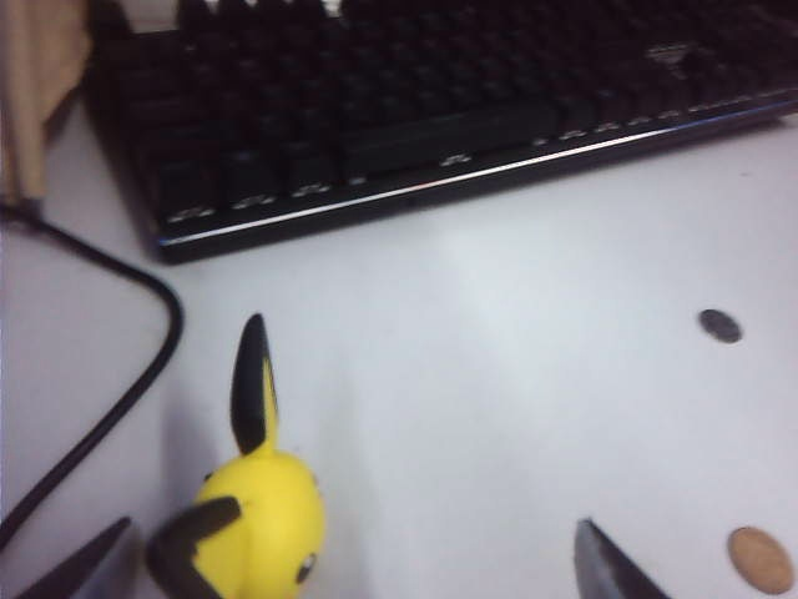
Projected onto the approach axis, the distance from the fingertips to the keyboard @ (x=412, y=114) comes to 19.2 cm.
The sideways and vertical offset from the gripper's axis to the keyboard @ (x=412, y=114) is 0.8 cm right and 3.1 cm up.
